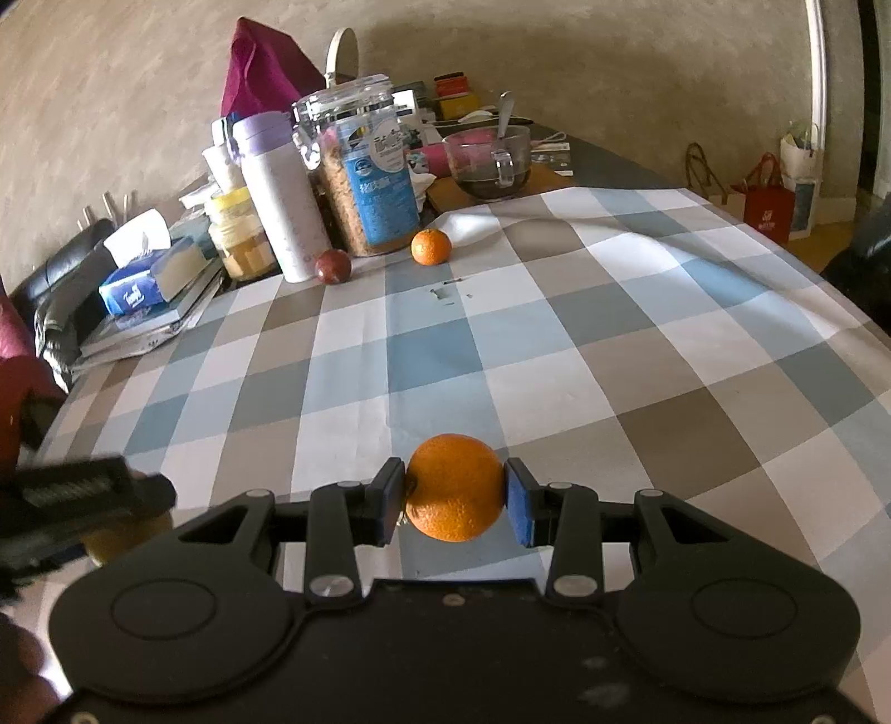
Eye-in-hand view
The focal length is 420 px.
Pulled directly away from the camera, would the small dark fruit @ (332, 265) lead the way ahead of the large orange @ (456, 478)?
yes
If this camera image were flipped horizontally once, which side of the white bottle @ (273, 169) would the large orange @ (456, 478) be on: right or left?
left
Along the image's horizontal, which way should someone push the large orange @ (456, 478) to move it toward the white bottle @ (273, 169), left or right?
left
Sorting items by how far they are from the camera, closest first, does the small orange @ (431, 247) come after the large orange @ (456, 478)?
yes
